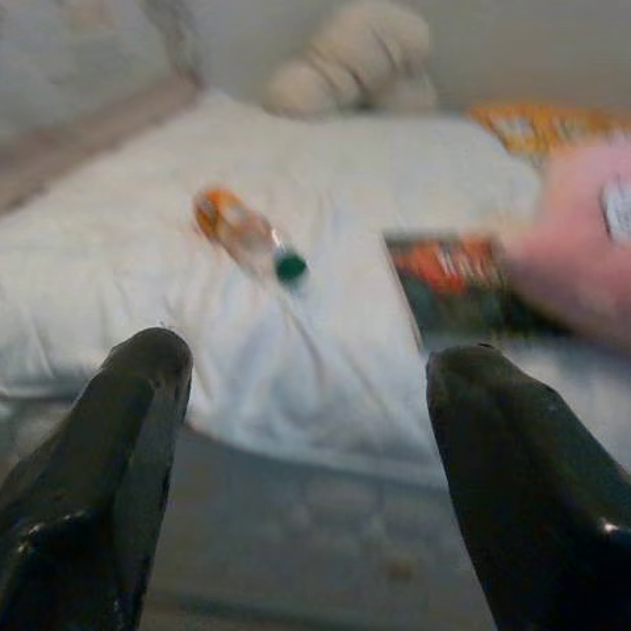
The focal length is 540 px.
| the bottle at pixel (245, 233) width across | 59 millimetres |
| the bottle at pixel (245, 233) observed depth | 590 millimetres |
